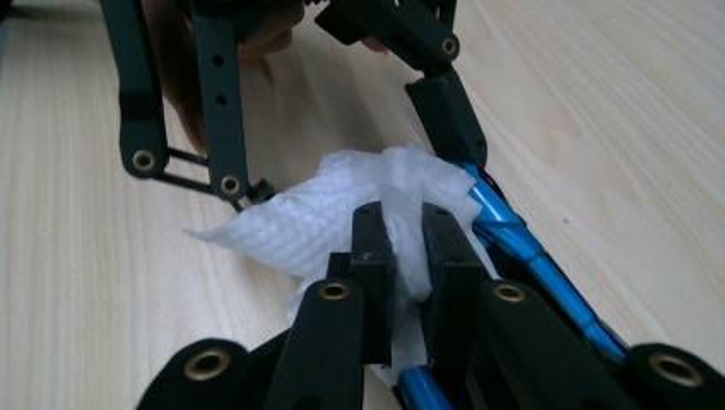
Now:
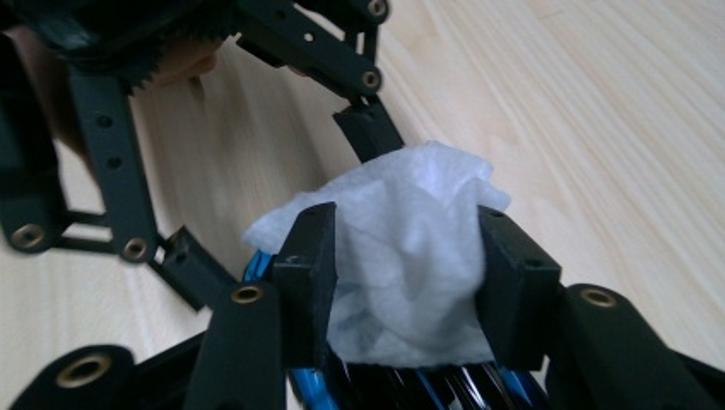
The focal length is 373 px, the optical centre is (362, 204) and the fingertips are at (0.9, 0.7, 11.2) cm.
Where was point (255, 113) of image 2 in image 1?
[318, 96]
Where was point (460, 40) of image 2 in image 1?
[516, 42]
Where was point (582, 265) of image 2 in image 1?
[660, 255]
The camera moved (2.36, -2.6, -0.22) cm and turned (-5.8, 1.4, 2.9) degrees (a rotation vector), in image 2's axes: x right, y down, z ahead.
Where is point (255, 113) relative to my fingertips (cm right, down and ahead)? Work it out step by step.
Same point in image 1: (318, 96)
Lens distortion: small
Without the rotation = (318, 96) rotated by (5.8, -1.4, -2.9) degrees = (300, 56)
Parallax in y = 56 - 113 = -57 px
Pixels from centre = 56 - 204 = -148 px
Depth = (focal length * move down - pixels from centre * move ahead) / parallax = (373 * (-2.6) - (-148) * (-0.22)) / (-57) = (-969.8 - 32.56) / (-57) = -1002.36 / (-57) = 17.6 cm
Right of the camera = (x - centre x) * depth / focal length = (255 - 362) * 17.6 / 373 = -5.0 cm
Down from the camera = (y - centre y) * depth / focal length = (113 - 204) * 17.6 / 373 = -4.3 cm
Offset = (right, down, depth) - fingertips = (-5.0, -4.3, 17.6) - (0.9, 0.7, 11.2) = (-5.9, -5.0, 6.4) cm
Between the fingers? no
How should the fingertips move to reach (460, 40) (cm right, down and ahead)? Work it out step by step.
Same point in image 1: (516, 42)
Lens distortion: small
Without the rotation = (516, 42) rotated by (5.8, -1.4, -2.9) degrees = (503, -11)
Parallax in y = -11 - 40 = -51 px
Pixels from centre = -11 - 204 = -215 px
Depth = (focal length * move down - pixels from centre * move ahead) / parallax = (373 * (-2.6) - (-215) * (-0.22)) / (-51) = (-969.8 - 47.3) / (-51) = -1017.1 / (-51) = 19.9 cm
Right of the camera = (x - centre x) * depth / focal length = (460 - 362) * 19.9 / 373 = 5.2 cm
Down from the camera = (y - centre y) * depth / focal length = (40 - 204) * 19.9 / 373 = -8.7 cm
Offset = (right, down, depth) - fingertips = (5.2, -8.7, 19.9) - (0.9, 0.7, 11.2) = (4.3, -9.4, 8.7) cm
Between the fingers? no
